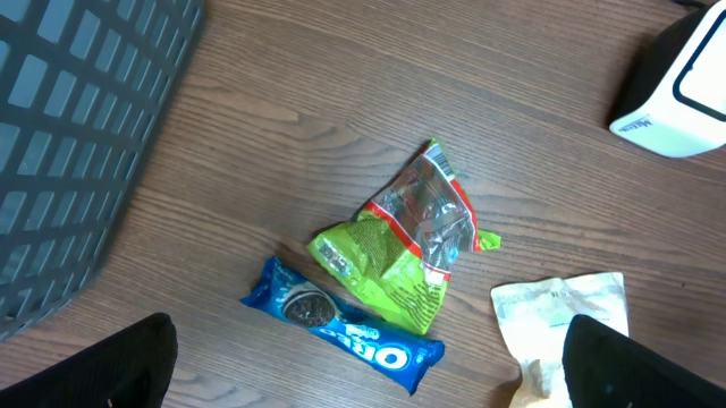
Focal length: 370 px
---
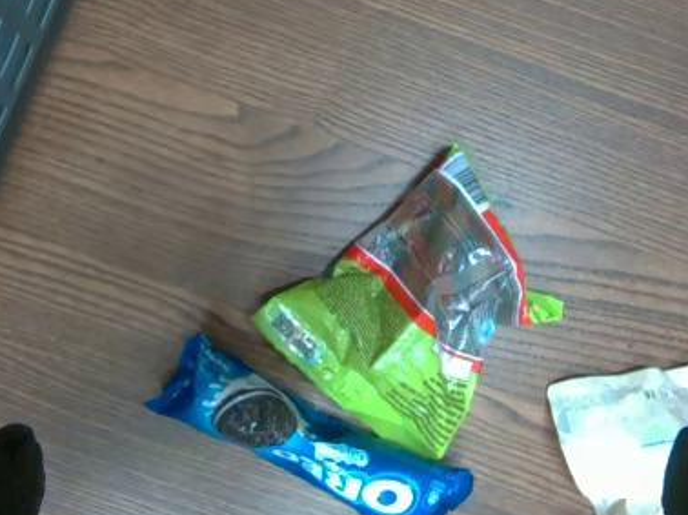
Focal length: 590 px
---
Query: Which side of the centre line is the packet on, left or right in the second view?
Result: Right.
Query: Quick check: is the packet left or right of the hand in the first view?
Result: Right.
